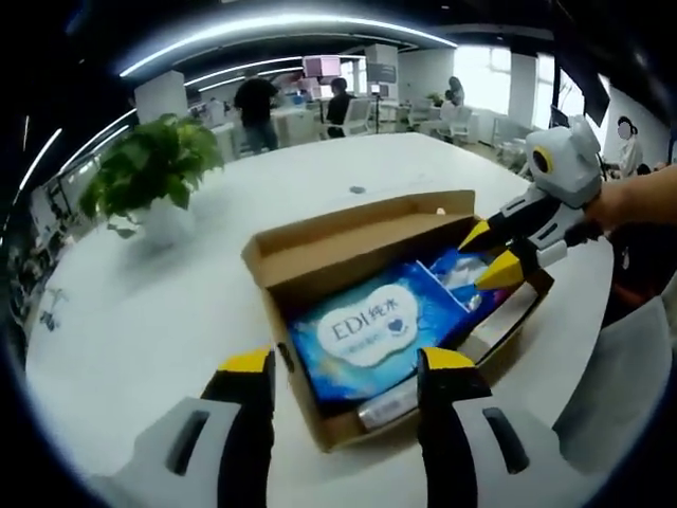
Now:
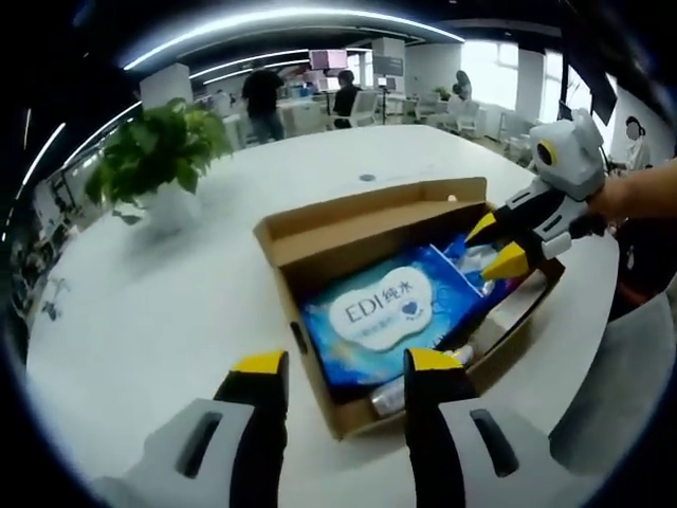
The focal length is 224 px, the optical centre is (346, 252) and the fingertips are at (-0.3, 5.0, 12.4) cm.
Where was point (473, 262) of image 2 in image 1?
[460, 278]
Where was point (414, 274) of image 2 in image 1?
[400, 291]
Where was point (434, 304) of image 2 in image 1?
[420, 320]
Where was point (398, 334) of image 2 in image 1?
[384, 351]
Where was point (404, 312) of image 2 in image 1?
[390, 329]
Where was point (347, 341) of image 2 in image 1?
[334, 357]
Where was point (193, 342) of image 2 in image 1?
[185, 355]
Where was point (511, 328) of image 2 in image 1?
[497, 342]
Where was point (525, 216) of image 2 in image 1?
[519, 224]
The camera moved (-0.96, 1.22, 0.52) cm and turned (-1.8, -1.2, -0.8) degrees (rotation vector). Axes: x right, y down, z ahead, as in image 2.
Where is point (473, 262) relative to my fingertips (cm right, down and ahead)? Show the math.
Same point in image 1: (460, 278)
Lens distortion: too large to triangulate
Depth by eye: about 24.3 cm
Right of the camera: about 15.5 cm
Down from the camera: about 1.3 cm
From the fingertips = (right, down, depth) - fingertips = (15.5, 1.3, 24.3) - (-0.3, 5.0, 12.4) = (15.8, -3.7, 11.9) cm
Between the fingers? no
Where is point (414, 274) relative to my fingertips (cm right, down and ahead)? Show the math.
Same point in image 1: (400, 291)
Lens distortion: small
With the camera's turn undone = (400, 291) rotated by (1.8, 1.2, 0.8) degrees = (404, 285)
Disparity in y = 285 - 274 = 11 px
Pixels from centre = 285 - 252 = 33 px
Depth = (focal length * move down - pixels from centre * move ahead) / disparity = (224 * 1.22 - 33 * 0.52) / 11 = (273.28 - 17.16) / 11 = 256.12 / 11 = 23.3 cm
Right of the camera: about 7.2 cm
Down from the camera: about 2.4 cm
From the fingertips = (right, down, depth) - fingertips = (7.2, 2.4, 23.3) - (-0.3, 5.0, 12.4) = (7.5, -2.6, 10.9) cm
Between the fingers? no
